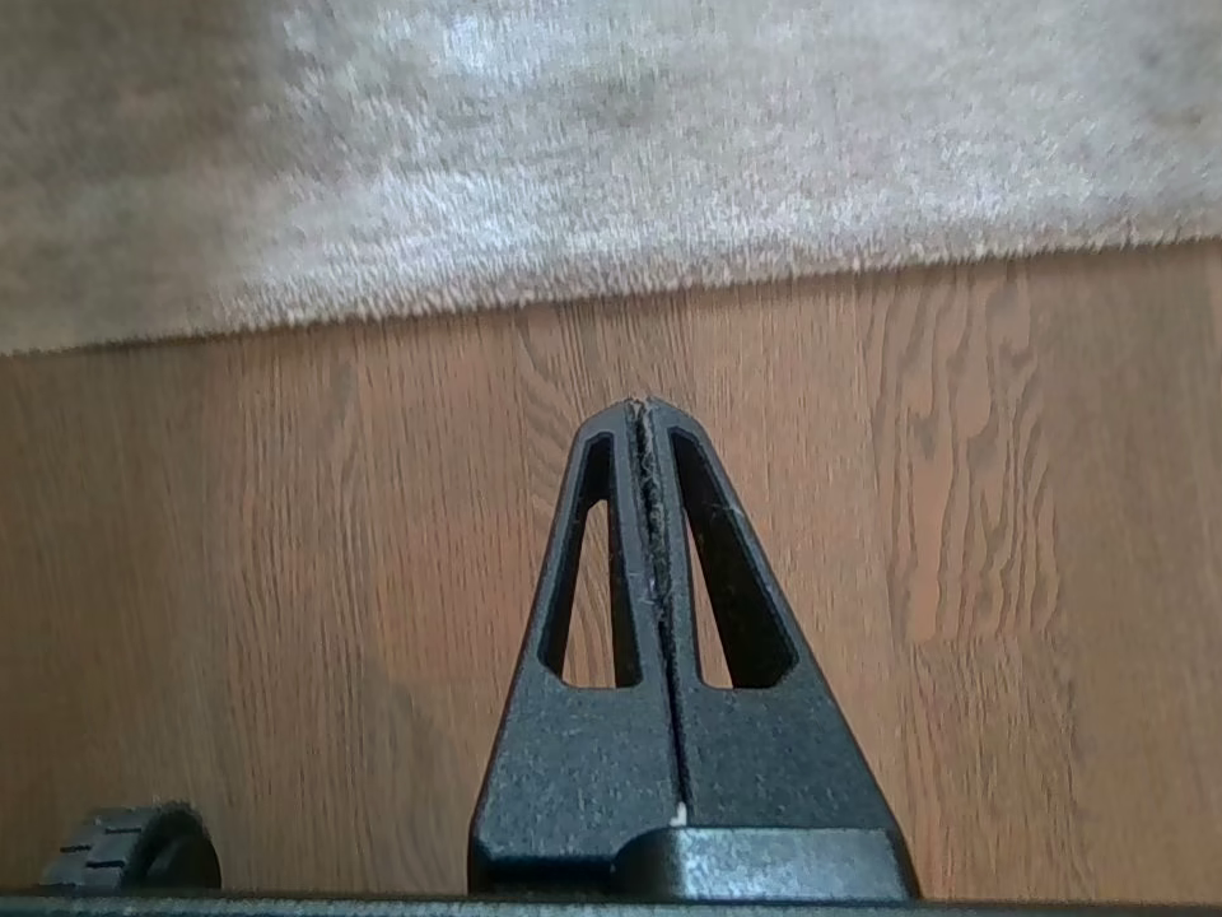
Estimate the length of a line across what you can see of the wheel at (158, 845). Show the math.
Real size: about 9.8 cm
Endpoints: (61, 847), (211, 845)
Size in pixels = sqrt((211 - 61)^2 + (847 - 845)^2) = 150 px
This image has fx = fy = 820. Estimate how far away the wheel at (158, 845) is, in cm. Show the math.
Depth = focal length * real size / size in pixels = 820 * 9.8 / 150 = 53.6 cm
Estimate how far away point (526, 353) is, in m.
0.605
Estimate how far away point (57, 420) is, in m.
0.620
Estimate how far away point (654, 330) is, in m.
0.600
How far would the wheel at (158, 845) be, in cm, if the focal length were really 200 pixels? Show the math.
Depth = focal length * real size / size in pixels = 200 * 9.8 / 150 = 13.1 cm
